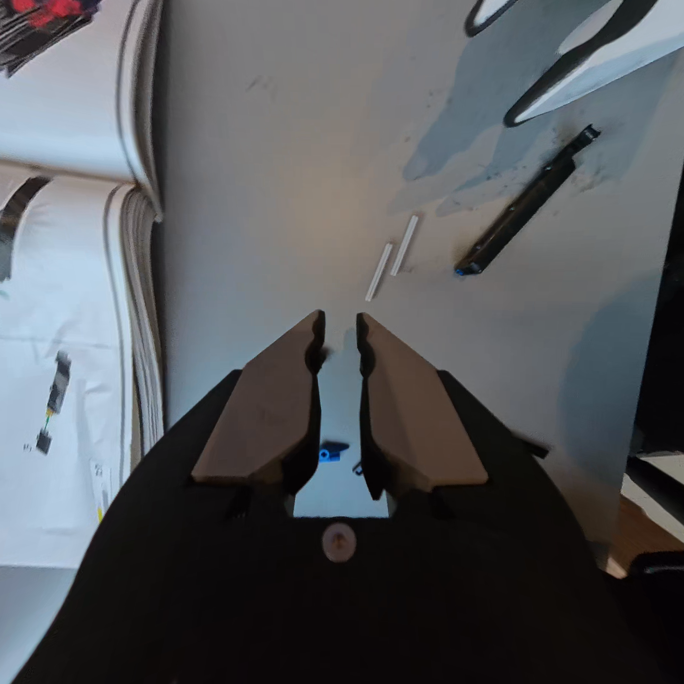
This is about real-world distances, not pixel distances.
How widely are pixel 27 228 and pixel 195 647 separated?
0.611 feet

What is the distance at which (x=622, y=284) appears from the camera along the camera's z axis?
206mm

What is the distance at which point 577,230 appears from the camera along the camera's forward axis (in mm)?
197

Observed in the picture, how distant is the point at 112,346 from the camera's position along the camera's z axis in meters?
0.161

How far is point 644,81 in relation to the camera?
18.1cm

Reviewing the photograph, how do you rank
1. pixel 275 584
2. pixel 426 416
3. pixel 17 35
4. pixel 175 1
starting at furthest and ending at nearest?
pixel 175 1 > pixel 17 35 > pixel 426 416 > pixel 275 584

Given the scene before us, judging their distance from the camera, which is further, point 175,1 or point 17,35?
point 175,1

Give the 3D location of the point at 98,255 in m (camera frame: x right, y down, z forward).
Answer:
(-0.120, -0.043, 0.142)

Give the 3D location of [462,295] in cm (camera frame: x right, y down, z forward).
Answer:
(8.4, -3.2, 20.1)

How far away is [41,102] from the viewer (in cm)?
13.7

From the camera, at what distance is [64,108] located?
0.138 meters

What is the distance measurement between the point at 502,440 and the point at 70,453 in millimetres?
244

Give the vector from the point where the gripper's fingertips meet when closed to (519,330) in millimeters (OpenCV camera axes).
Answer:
(130, 7, 56)

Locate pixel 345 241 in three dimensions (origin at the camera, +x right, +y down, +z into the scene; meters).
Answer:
(0.002, -0.066, 0.189)

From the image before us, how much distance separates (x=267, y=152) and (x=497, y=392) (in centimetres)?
22.8

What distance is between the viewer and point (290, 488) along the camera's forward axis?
73mm

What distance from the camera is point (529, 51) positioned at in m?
0.174

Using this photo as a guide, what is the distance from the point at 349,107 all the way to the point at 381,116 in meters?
0.020

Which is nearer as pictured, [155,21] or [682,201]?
[155,21]

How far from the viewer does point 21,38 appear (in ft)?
0.438

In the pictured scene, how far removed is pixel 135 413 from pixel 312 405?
0.160 metres

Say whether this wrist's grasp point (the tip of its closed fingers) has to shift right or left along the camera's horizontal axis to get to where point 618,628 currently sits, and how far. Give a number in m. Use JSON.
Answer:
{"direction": "right", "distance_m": 0.043}

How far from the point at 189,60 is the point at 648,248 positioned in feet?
1.050

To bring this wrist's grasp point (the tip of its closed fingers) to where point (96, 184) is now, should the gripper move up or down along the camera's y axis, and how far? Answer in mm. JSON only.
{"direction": "up", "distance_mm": 65}

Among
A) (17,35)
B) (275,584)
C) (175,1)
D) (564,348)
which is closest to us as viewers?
(275,584)

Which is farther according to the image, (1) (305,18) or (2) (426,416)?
(1) (305,18)

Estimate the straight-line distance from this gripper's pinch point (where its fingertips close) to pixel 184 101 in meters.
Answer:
0.156
